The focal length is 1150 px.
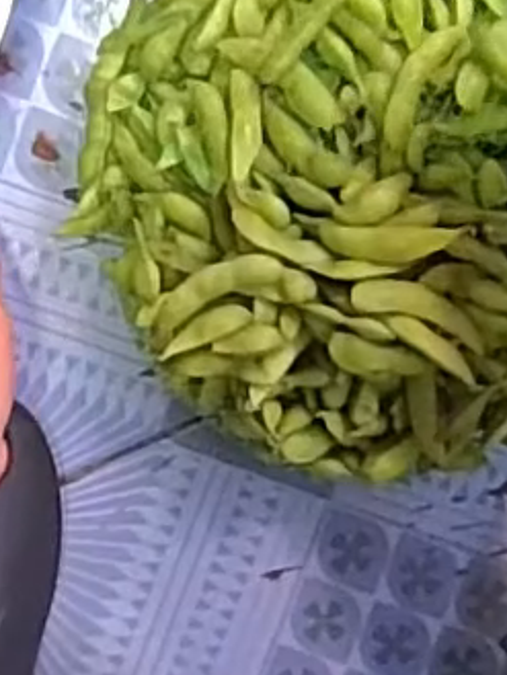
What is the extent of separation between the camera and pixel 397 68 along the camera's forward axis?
0.421 m

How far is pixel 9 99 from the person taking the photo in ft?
1.550

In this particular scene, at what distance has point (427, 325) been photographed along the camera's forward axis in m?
0.433

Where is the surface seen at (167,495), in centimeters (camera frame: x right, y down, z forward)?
(-3.7, 6.7, 51.0)

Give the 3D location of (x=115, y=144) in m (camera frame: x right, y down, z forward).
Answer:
(-0.053, -0.075, 0.441)

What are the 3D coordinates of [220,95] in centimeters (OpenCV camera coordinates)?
(-1.2, -9.2, 42.8)

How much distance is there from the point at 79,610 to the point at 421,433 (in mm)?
173

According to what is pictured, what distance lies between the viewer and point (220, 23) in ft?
1.411

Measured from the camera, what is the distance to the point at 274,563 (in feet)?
1.697

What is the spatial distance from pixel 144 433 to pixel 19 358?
0.063 m

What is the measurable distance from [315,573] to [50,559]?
11.6 cm

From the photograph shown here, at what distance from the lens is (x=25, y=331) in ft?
1.618

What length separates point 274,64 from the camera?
1.367ft

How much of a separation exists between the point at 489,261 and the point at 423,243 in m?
0.025

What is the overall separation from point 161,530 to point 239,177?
0.170m

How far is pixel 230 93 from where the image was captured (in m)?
0.426

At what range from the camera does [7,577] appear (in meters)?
0.462

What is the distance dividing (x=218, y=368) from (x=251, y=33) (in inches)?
5.07
